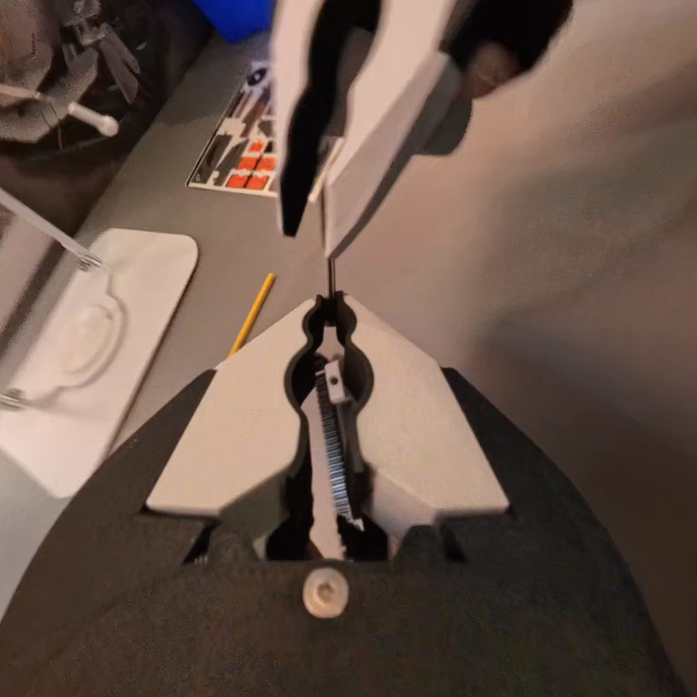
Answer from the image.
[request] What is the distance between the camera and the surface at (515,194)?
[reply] 21.0 cm.
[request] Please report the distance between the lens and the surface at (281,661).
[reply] 4.4 cm.
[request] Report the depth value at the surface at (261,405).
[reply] 8.4 cm.
